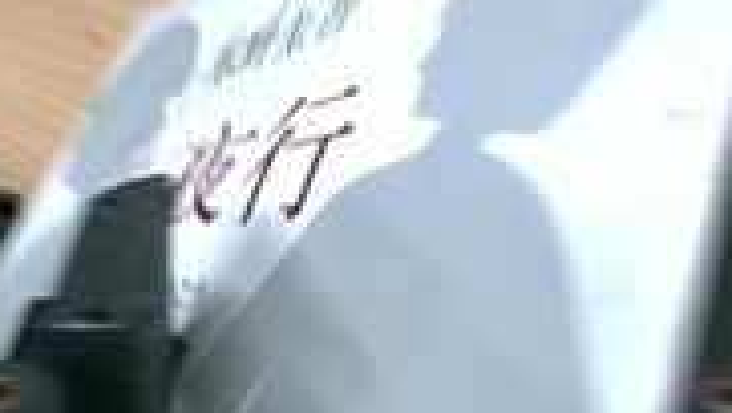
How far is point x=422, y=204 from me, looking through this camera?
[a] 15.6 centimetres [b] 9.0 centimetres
b
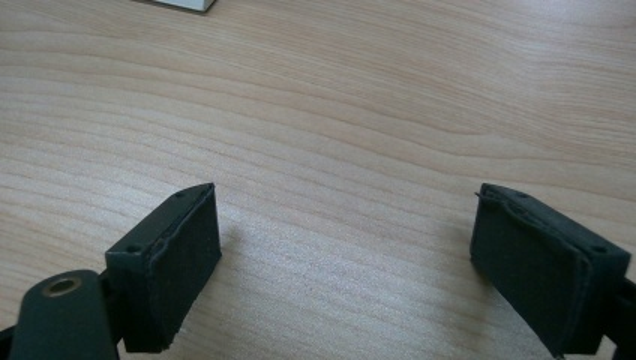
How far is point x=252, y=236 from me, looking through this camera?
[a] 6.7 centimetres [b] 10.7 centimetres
b
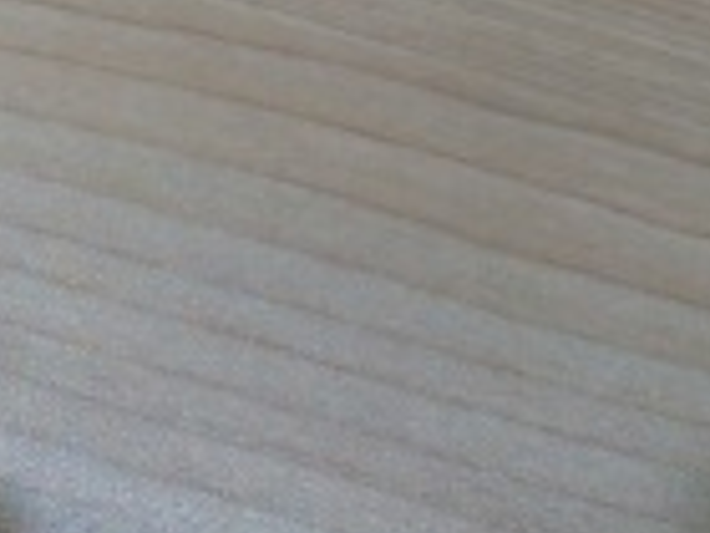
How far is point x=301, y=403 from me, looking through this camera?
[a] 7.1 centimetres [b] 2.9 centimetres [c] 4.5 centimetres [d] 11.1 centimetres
d
